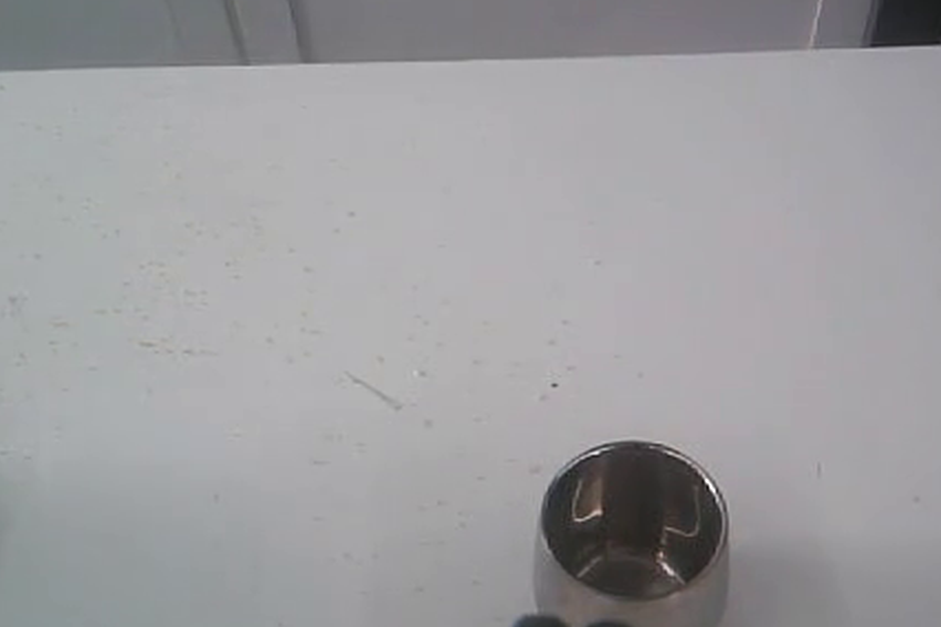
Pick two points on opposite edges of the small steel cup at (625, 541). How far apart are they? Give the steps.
True size: about 7.3 cm
Edges: (543, 504), (726, 586)
Size in pixels = sqrt((726 - 543)^2 + (586 - 504)^2) = 201 px
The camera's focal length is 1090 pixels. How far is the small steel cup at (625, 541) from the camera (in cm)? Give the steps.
Distance = focal length * true size / size in pixels = 1090 * 7.3 / 201 = 39.6 cm
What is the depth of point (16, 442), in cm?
50.6
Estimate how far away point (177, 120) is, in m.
0.658
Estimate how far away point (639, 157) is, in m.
0.627
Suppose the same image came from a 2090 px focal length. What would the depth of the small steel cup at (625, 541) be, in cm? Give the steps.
Distance = focal length * true size / size in pixels = 2090 * 7.3 / 201 = 75.9 cm
